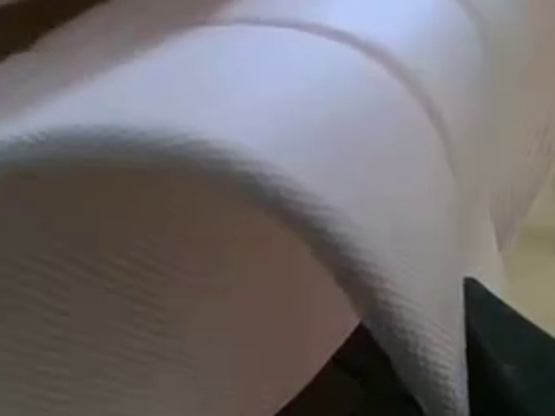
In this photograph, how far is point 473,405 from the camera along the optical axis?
80 millimetres

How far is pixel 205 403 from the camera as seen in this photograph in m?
0.146

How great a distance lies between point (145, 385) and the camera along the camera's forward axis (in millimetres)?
139

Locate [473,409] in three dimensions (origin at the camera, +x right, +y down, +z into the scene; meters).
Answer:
(0.025, 0.025, 0.080)

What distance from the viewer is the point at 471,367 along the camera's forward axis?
0.080 m

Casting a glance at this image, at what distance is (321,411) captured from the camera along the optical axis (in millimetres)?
64

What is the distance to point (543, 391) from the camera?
0.209ft

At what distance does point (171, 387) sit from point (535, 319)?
11.9 cm

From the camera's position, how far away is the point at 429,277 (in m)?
0.087

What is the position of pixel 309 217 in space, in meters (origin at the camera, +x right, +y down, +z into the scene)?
(0.004, 0.001, 0.080)

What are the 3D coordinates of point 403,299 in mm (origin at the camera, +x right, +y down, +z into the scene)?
(16, 12, 82)

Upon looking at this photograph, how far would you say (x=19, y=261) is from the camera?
123 millimetres

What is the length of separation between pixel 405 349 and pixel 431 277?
0.015 meters

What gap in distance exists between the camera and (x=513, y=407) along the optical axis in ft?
0.210

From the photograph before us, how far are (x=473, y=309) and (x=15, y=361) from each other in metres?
0.084
